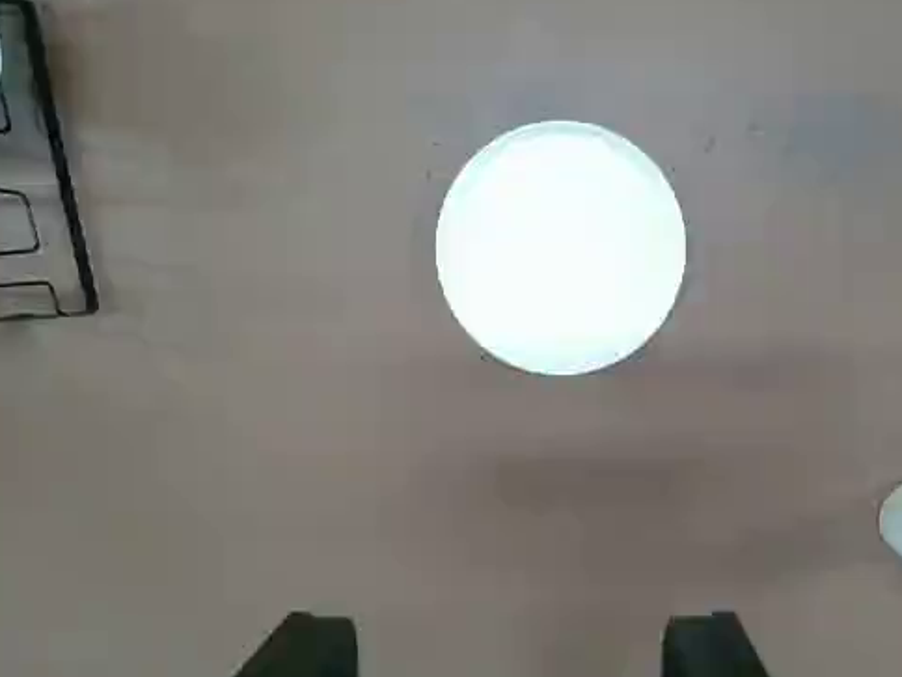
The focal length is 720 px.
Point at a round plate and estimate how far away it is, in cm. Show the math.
Pixel: (561, 250)
Edges: (560, 122), (560, 373)
Size in pixels = 373 - 122 = 251 px
Real size ≈ 18.4 cm
Depth = focal length · real size / size in pixels = 720 · 18.4 / 251 = 52.8 cm
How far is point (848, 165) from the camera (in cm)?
52.9
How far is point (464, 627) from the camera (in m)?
0.630
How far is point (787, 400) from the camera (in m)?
0.573
